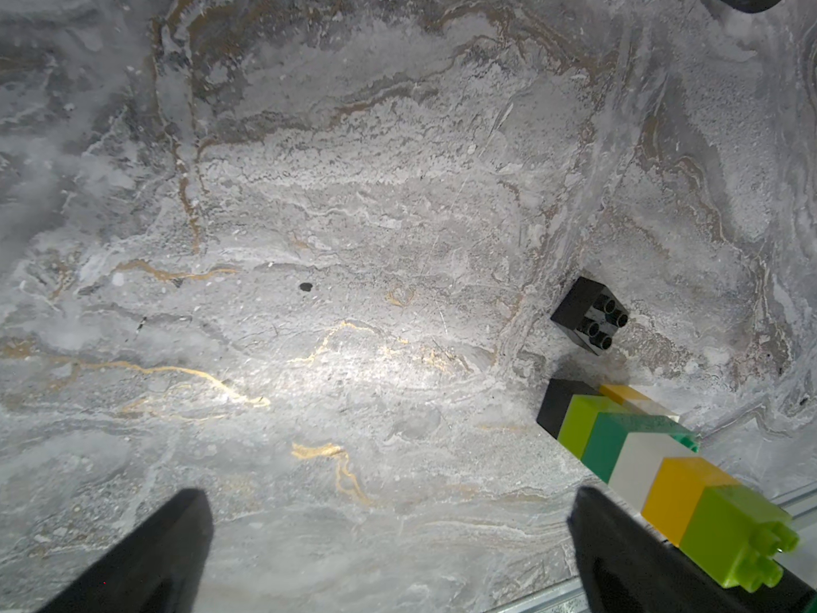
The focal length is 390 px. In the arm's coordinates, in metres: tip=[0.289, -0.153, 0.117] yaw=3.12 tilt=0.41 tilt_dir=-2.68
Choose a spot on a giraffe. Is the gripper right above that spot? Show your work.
Giraffe: pixel (642, 462)
Where the gripper would land: (313, 343)
Error right in the picture ≈ 0.154 m
Error up in the picture ≈ -0.058 m
Picture right, in the arm's axes = (cos(yaw), sin(yaw)) = (cos(3.12), sin(3.12)) = (-1.000, 0.022)
Picture up, in the arm's axes = (-sin(yaw), cos(yaw)) = (-0.022, -1.000)
Move = error right · picture right + error up · picture up = 0.154 · (-1.000, 0.022) + (-0.058) · (-0.022, -1.000) = (-0.153, 0.061) m
Goal = tip + move = (0.289, -0.153) + (-0.153, 0.061) = (0.136, -0.092) m
Length of the move = √((-0.153)² + 0.061²) = 0.165 m
Lined up (within 0.02 m)? 0.165 ≥ 0.02, so no
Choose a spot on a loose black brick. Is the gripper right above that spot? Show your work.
Loose black brick: pixel (590, 319)
Where the gripper would land: (313, 343)
Error right in the picture ≈ 0.160 m
Error up in the picture ≈ -0.002 m
Picture right, in the arm's axes = (cos(yaw), sin(yaw)) = (cos(3.12), sin(3.12)) = (-1.000, 0.022)
Picture up, in the arm's axes = (-sin(yaw), cos(yaw)) = (-0.022, -1.000)
Move = error right · picture right + error up · picture up = 0.160 · (-1.000, 0.022) + (-0.002) · (-0.022, -1.000) = (-0.160, 0.006) m
Goal = tip + move = (0.289, -0.153) + (-0.160, 0.006) = (0.129, -0.147) m
Length of the move = √((-0.160)² + 0.006²) = 0.160 m
Lined up (within 0.02 m)? 0.160 ≥ 0.02, so no
